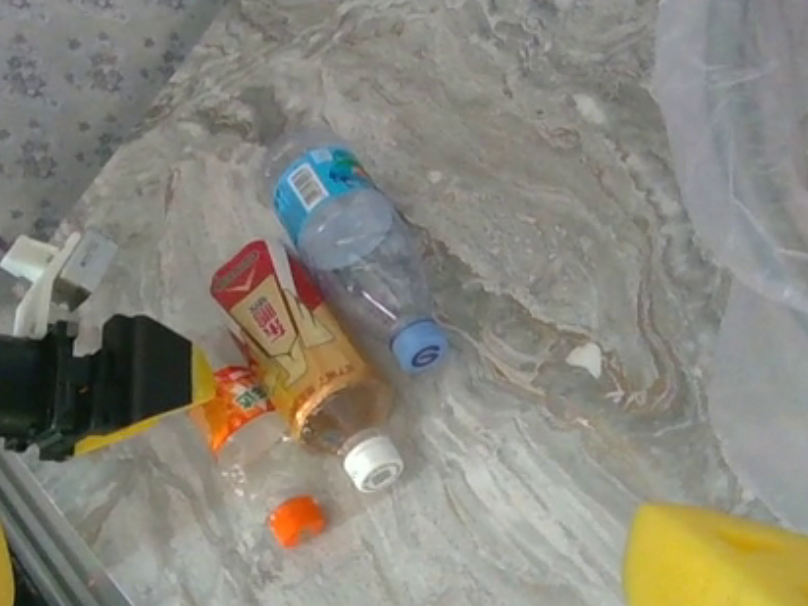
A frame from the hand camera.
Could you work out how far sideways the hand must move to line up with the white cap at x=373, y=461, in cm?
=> My estimate is 3.6 centimetres to the right.
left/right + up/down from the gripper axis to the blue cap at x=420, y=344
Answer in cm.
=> You'd move 6.5 centimetres to the right and 16.5 centimetres down.
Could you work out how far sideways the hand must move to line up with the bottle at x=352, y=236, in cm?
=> My estimate is 2.8 centimetres to the right.
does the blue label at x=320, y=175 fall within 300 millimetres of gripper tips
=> no
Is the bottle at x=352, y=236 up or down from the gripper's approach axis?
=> In the gripper's frame, the vertical direction toward the bottle at x=352, y=236 is down.
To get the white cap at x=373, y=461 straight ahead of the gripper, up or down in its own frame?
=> Shift down.
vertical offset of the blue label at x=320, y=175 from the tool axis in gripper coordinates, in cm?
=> It's 9.8 centimetres down.
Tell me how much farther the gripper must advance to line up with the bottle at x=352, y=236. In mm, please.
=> About 383 millimetres, forward only.
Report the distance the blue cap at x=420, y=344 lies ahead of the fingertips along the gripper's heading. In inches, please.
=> 12.3 inches.
